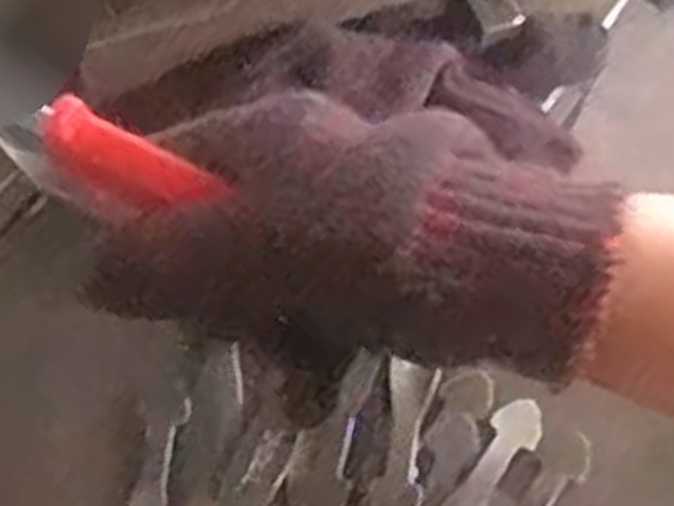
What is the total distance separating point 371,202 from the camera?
305 mm

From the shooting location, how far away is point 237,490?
425 millimetres

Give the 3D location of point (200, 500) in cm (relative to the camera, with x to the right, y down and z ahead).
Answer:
(-5.0, 9.1, 42.4)

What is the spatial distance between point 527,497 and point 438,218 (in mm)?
167

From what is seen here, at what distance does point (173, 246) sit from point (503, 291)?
9.0cm

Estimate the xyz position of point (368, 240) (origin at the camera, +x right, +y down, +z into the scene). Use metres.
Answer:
(0.008, -0.003, 0.301)

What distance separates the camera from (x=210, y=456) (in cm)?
43.0

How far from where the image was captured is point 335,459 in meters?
0.432

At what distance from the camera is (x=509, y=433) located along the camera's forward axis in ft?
1.453

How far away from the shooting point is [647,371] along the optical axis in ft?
1.102

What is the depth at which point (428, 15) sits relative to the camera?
1.655ft

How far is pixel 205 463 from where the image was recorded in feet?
1.408

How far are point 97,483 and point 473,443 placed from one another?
0.470ft

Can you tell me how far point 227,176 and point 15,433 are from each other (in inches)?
6.63

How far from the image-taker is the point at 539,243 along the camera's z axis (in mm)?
305

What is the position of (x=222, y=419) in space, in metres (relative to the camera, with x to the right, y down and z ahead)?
(-0.043, 0.062, 0.436)
